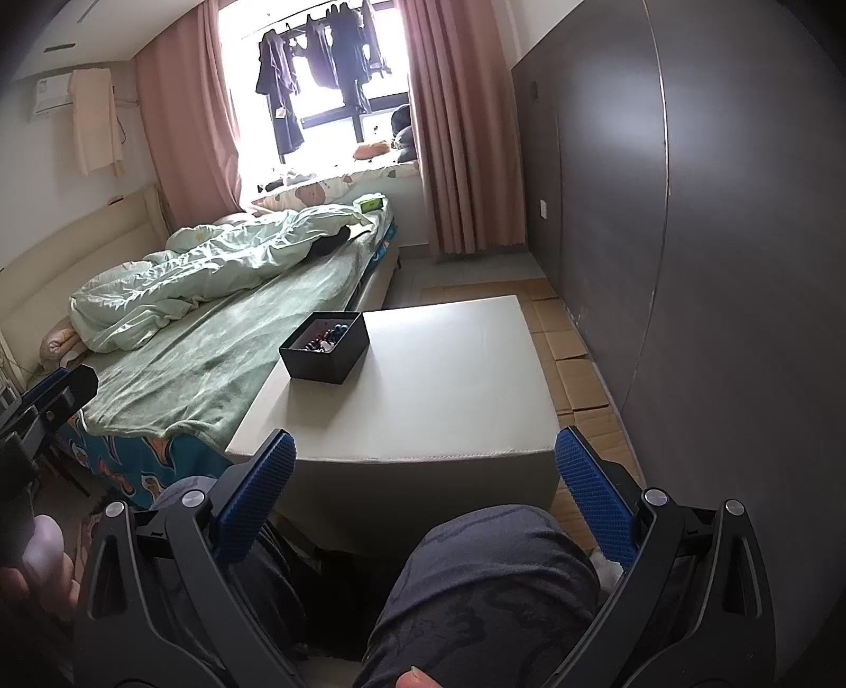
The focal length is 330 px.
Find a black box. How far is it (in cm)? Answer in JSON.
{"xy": [333, 366], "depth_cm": 45.7}
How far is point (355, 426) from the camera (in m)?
0.399
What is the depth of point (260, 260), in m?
0.949
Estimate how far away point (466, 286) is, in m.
1.693
